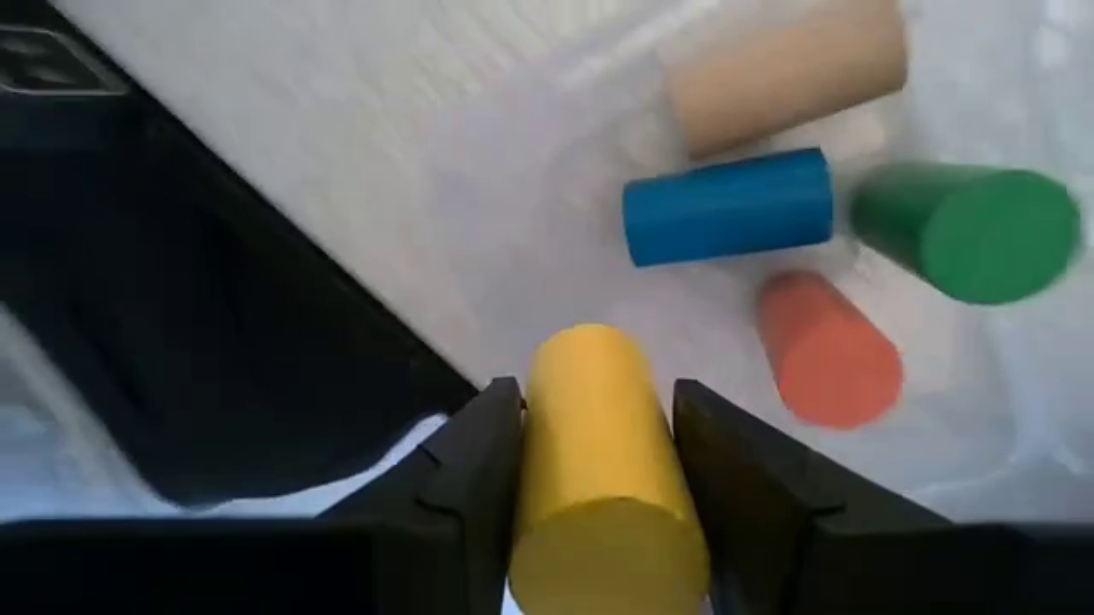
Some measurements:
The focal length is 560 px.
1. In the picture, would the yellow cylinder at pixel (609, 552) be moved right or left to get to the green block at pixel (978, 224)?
Right.
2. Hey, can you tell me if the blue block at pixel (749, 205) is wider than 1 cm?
Yes.
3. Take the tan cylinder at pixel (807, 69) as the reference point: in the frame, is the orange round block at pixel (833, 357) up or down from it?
Down.
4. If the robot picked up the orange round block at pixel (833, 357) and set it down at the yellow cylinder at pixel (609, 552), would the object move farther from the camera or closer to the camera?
Closer.
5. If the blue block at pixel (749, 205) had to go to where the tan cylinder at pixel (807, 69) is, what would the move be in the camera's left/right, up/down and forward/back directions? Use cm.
Right 1.2 cm, up 3.6 cm and back 1.2 cm.
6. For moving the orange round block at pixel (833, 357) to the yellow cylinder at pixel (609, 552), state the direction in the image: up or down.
Down.
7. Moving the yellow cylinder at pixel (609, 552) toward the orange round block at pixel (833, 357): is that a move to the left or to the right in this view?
Right.
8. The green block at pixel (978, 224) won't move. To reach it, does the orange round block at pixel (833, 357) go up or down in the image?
Up.
